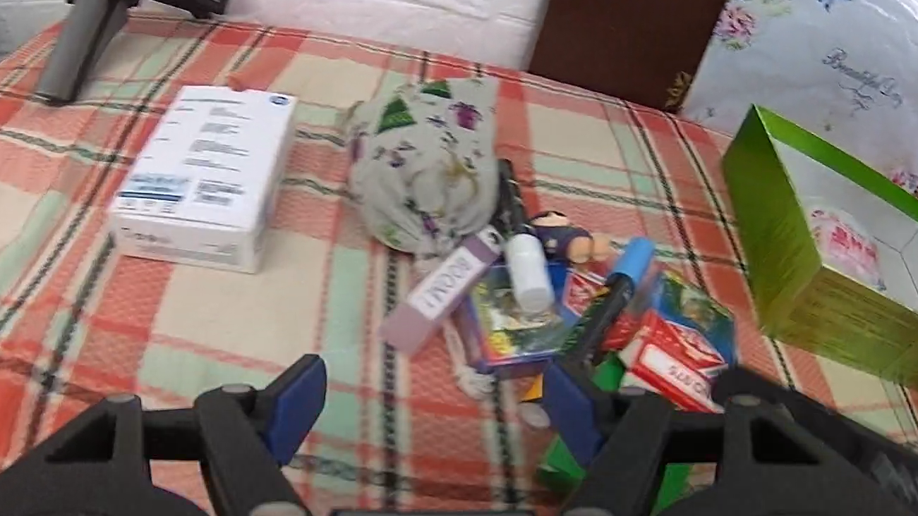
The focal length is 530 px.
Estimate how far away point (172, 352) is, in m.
0.205
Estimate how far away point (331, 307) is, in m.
0.242
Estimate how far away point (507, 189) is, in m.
0.296
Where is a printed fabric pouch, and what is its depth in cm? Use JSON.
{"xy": [420, 143], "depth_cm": 26.4}
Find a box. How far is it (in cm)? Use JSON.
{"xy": [197, 197], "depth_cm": 22.6}
